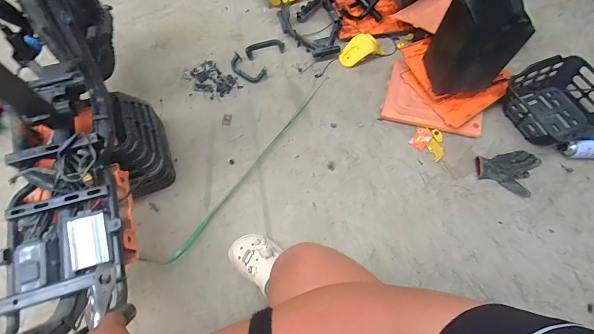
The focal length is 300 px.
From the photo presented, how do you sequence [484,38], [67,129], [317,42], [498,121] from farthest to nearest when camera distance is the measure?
[317,42], [498,121], [484,38], [67,129]

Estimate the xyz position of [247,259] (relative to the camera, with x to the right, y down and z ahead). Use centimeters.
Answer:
(-12.8, 24.1, 78.1)

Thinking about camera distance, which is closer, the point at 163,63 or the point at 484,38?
the point at 484,38

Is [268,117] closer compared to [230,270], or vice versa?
[230,270]

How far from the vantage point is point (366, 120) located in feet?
3.456

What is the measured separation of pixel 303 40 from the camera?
3.773 ft

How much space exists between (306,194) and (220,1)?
0.971 m

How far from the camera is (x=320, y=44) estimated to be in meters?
1.158

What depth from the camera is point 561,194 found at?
938mm

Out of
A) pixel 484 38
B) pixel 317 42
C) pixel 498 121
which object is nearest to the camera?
pixel 484 38

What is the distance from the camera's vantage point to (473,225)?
87.0 centimetres

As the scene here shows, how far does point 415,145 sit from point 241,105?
2.023 feet

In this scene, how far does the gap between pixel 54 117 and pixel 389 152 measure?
0.912m

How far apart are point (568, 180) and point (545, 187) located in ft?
0.295

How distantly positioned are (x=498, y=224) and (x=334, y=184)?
19.56 inches

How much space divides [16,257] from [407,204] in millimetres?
943

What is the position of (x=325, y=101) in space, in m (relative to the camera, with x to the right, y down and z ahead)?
(0.102, -0.235, 1.075)

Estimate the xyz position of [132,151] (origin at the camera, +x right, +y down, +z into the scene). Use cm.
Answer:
(-43.0, -4.0, 78.7)

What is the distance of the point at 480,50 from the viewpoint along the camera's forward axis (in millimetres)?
880

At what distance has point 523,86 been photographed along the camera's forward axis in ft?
3.413

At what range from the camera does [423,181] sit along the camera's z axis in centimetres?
94.5

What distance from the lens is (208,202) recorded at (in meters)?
0.924

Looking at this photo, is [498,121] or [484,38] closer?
[484,38]
